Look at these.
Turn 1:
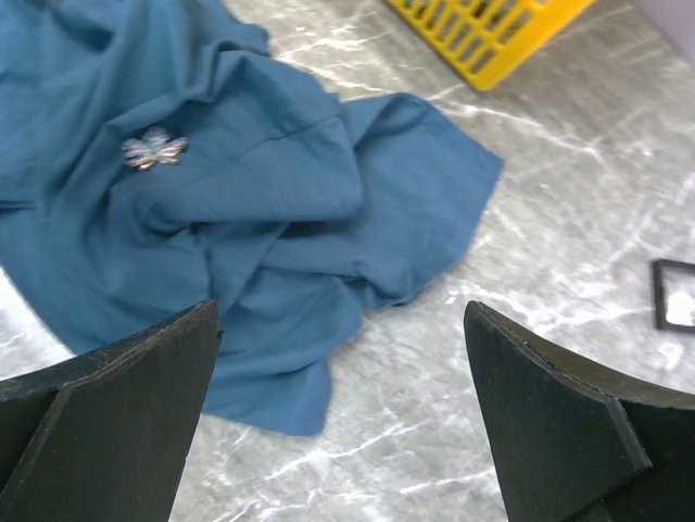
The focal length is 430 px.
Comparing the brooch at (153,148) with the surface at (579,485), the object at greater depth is the brooch at (153,148).
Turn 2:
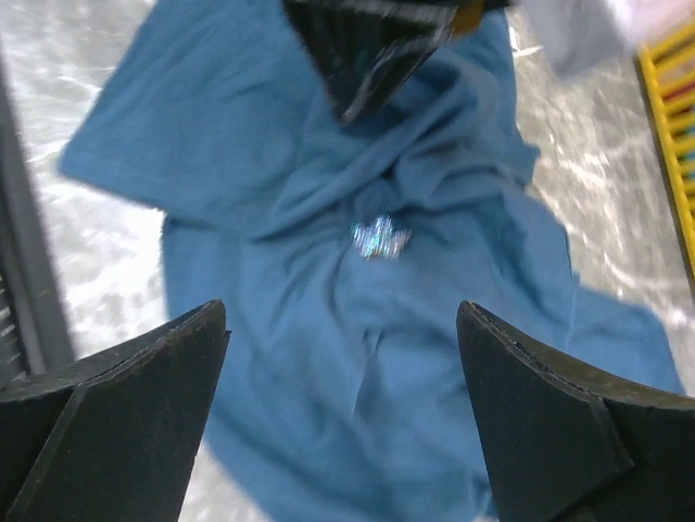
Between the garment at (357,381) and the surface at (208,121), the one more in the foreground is the garment at (357,381).
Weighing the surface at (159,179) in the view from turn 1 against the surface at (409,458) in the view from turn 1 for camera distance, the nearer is the surface at (159,179) in the view from turn 1.
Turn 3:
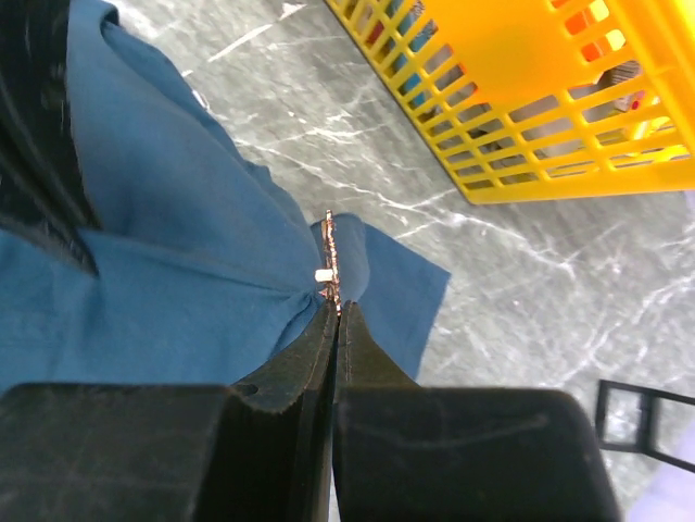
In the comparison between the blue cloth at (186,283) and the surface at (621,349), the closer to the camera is the blue cloth at (186,283).
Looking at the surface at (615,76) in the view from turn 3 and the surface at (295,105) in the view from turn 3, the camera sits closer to the surface at (615,76) in the view from turn 3.
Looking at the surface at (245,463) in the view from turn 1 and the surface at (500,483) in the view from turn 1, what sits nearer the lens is the surface at (500,483) in the view from turn 1.
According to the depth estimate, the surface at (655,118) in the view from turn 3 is 19.7 cm from the camera.
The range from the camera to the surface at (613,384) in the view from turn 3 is 44.6 cm.
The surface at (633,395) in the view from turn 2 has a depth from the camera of 6.8 cm.
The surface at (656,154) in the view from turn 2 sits 34.1 cm from the camera.
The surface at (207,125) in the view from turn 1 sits 29.8 cm from the camera.
